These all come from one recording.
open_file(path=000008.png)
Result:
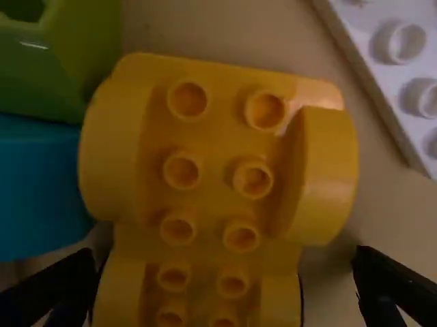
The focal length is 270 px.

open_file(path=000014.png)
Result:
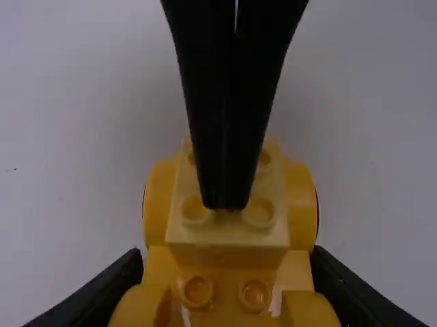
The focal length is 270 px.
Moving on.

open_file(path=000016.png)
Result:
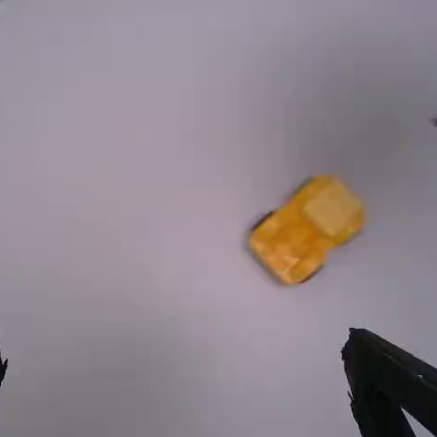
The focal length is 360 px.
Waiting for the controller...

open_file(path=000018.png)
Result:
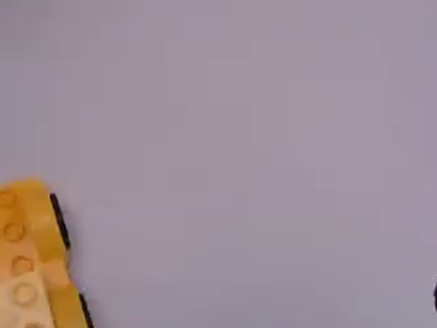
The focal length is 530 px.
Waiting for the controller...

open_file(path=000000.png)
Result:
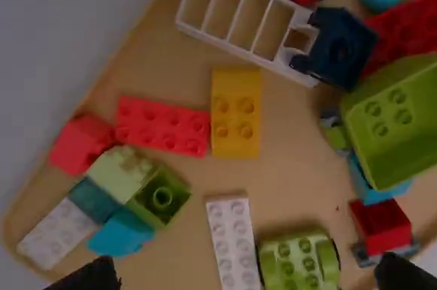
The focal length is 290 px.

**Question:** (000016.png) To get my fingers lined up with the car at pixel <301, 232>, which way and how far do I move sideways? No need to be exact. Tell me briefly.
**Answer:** Approximately 10 cm to the right.

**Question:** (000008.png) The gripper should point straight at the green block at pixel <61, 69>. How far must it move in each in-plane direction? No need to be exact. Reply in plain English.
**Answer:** Needs 3 cm to the left and 7 cm up to point at the green block at pixel <61, 69>.

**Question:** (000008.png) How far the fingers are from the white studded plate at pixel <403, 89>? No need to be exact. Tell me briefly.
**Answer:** 8 cm, roughly.

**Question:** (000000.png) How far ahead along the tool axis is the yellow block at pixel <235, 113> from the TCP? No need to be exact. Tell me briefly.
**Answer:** Something like 12 cm.

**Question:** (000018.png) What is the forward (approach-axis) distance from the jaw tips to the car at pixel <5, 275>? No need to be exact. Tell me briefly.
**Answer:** About 9 cm.

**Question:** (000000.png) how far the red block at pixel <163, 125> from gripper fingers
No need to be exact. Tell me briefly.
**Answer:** 13 cm from the fingertips.

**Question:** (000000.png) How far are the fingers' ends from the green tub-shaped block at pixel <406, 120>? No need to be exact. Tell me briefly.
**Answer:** Roughly 14 cm.

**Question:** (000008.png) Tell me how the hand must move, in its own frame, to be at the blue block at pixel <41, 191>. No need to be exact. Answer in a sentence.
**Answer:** Move 4 cm to the left, 4 cm up and 2 cm back.

